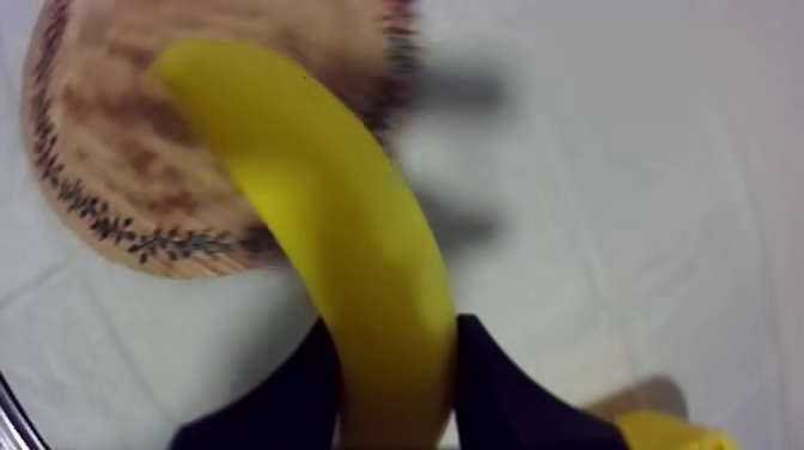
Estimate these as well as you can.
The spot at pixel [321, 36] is 0.0 centimetres above the table.
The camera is 30.7 centimetres above the table.
